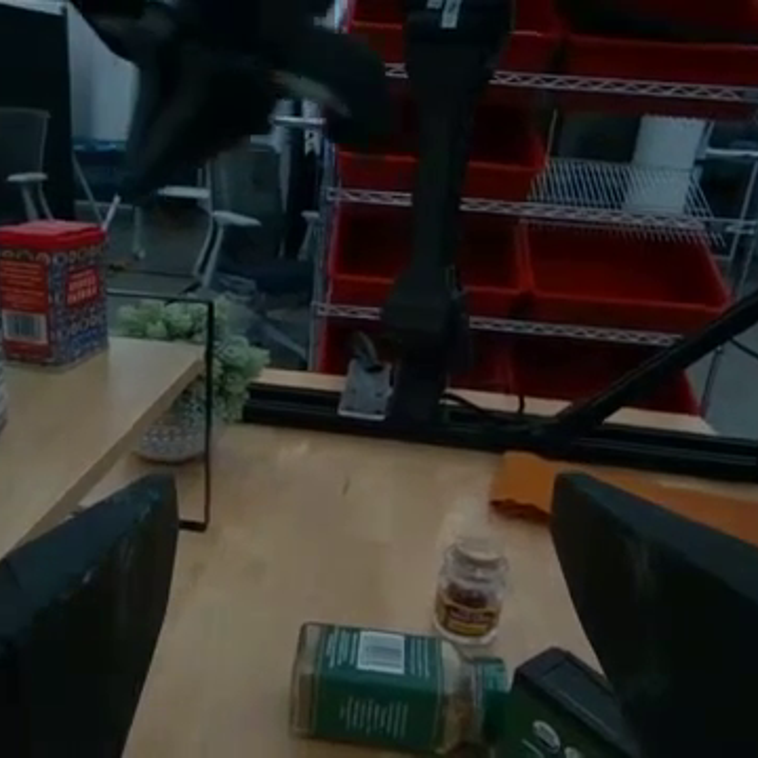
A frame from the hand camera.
In the photo, the barcode label at pixel (x=377, y=643) is found to the right of the gripper.
Measured from the camera, the barcode label at pixel (x=377, y=643) is 13.9 inches away.
To point straight at the barcode label at pixel (x=377, y=643), the robot's hand shifts in its camera picture down.
